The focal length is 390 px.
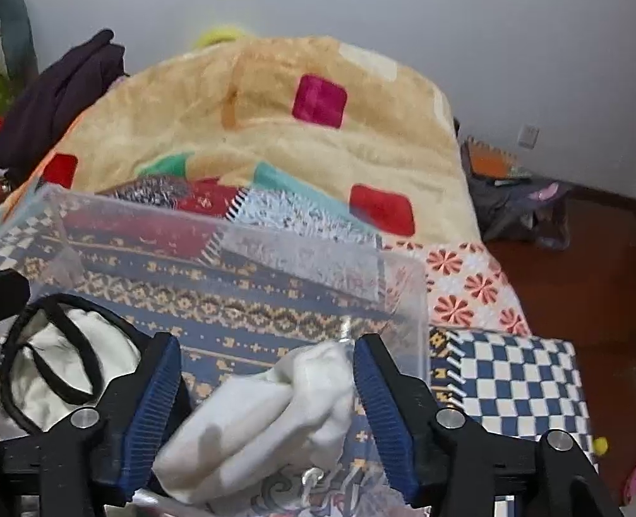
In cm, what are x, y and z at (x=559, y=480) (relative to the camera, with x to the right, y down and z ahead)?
(5.0, 4.3, 5.7)

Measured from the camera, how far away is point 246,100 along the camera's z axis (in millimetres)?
603

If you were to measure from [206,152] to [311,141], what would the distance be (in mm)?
154

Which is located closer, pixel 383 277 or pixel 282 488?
pixel 282 488

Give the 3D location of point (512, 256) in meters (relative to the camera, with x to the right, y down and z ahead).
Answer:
(0.696, -0.002, 1.271)

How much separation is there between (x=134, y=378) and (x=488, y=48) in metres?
1.596

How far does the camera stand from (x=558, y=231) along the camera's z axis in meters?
1.282

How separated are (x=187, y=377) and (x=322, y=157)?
394 millimetres

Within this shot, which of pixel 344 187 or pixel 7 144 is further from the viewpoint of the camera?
pixel 7 144

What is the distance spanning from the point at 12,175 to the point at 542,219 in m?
1.626

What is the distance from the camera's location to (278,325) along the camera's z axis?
26.3 cm

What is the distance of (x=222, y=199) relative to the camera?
0.391m

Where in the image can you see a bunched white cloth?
(270, 418)

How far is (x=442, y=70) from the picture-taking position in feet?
4.372

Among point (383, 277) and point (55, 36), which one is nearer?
point (383, 277)

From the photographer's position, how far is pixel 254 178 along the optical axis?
1.463 ft

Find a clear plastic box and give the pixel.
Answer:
(407, 309)

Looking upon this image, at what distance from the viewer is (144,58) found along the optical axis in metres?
1.317

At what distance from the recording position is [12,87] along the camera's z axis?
118.1 centimetres
